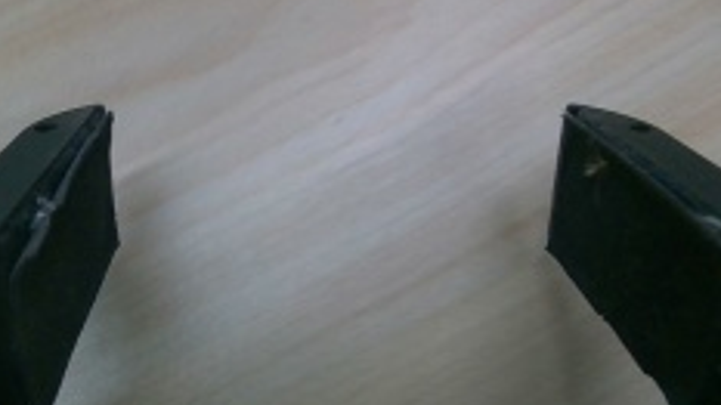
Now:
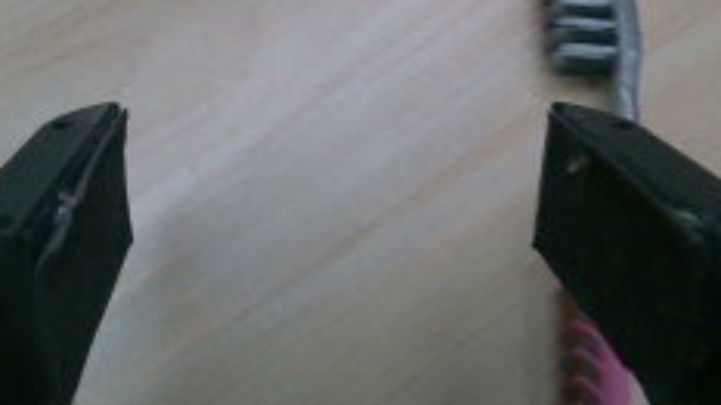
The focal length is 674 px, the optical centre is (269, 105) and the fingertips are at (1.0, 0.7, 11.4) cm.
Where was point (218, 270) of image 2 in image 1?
[366, 241]
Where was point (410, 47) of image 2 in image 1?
[598, 7]
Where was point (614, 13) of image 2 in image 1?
out of view
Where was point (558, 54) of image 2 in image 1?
out of view
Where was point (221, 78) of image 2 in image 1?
[375, 24]
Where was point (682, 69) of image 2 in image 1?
out of view
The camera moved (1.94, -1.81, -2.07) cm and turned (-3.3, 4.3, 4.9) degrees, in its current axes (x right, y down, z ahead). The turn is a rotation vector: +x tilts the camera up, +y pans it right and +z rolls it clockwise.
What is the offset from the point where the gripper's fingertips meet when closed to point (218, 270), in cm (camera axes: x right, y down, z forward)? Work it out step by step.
Same point in image 1: (366, 241)
Lens distortion: small
Without the rotation = (366, 241) rotated by (3.3, -4.3, -4.9) degrees = (324, 194)
Disparity in x = 324 − 218 = 106 px
Pixels from centre = 324 − 269 = 55 px
Depth = (focal length × move right − pixels from centre × move ahead) / disparity = (674 × 1.94 − 55 × (-2.07)) / 106 = (1307.56 − (-113.85)) / 106 = 1421.41 / 106 = 13.4 cm
Right of the camera = (x − centre x) × depth / focal length = (218 − 269) × 13.4 / 674 = -1.0 cm
Down from the camera = (y − centre y) × depth / focal length = (270 − 105) × 13.4 / 674 = 3.3 cm
From the fingertips = (right, down, depth) − fingertips = (-1.0, 3.3, 13.4) − (1.0, 0.7, 11.4) = (-2.0, 2.6, 2.0) cm
Would closing now pinch that exact spot? no
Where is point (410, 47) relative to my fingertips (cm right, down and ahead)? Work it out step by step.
Same point in image 1: (598, 7)
Lens distortion: small
Without the rotation = (598, 7) rotated by (3.3, -4.3, -4.9) degrees = (530, -54)
Disparity in x = 530 − 410 = 120 px
Pixels from centre = 530 − 269 = 261 px
Depth = (focal length × move right − pixels from centre × move ahead) / disparity = (674 × 1.94 − 261 × (-2.07)) / 120 = (1307.56 − (-540.27)) / 120 = 1847.83 / 120 = 15.4 cm
Right of the camera = (x − centre x) × depth / focal length = (410 − 269) × 15.4 / 674 = 3.2 cm
Down from the camera = (y − centre y) × depth / focal length = (47 − 105) × 15.4 / 674 = -1.3 cm
From the fingertips = (right, down, depth) − fingertips = (3.2, -1.3, 15.4) − (1.0, 0.7, 11.4) = (2.2, -2.0, 4.0) cm
Would closing now pinch that exact spot? no
